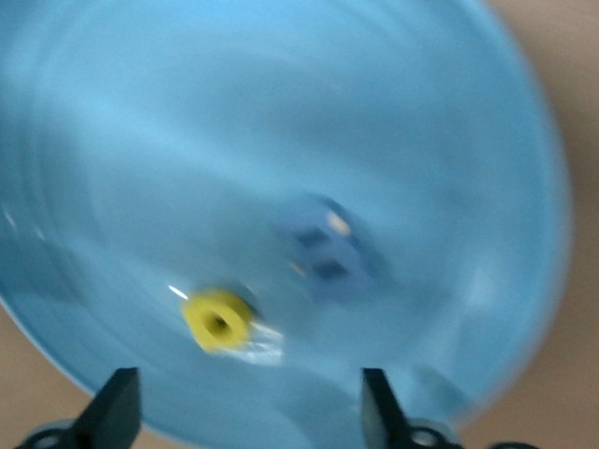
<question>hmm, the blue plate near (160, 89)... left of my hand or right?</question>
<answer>left</answer>
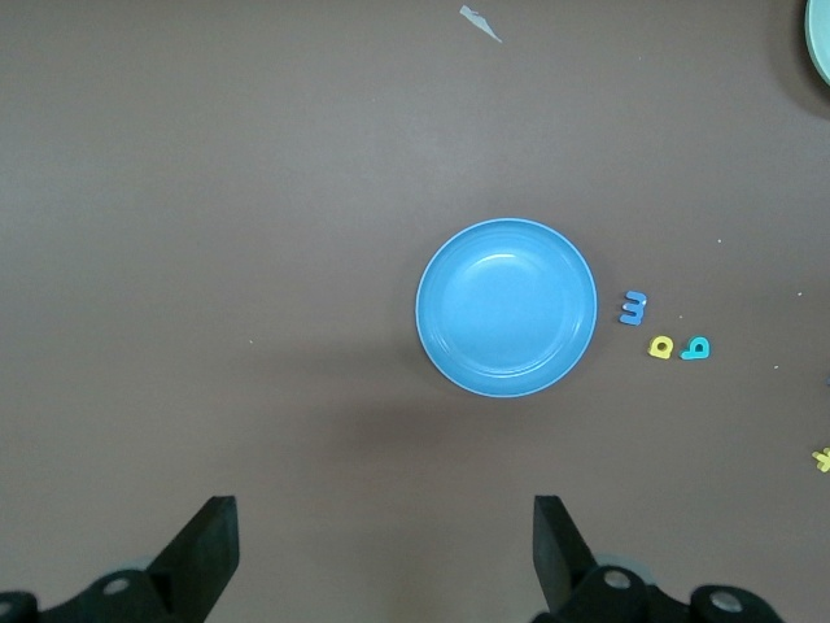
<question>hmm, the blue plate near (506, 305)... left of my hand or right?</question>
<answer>right</answer>
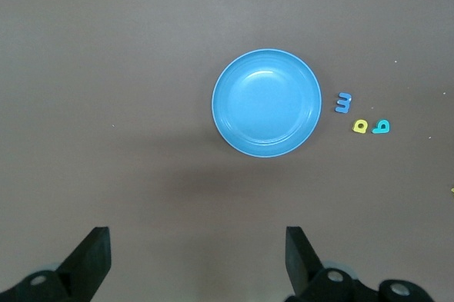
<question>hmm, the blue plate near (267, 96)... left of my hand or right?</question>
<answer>right</answer>
